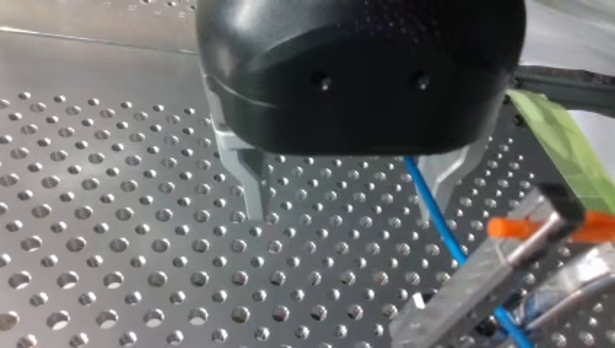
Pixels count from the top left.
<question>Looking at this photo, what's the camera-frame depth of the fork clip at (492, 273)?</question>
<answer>76 millimetres</answer>
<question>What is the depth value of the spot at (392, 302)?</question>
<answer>243 millimetres</answer>
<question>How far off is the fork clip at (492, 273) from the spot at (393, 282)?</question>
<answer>181 millimetres</answer>
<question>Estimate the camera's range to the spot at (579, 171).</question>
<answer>367 millimetres</answer>
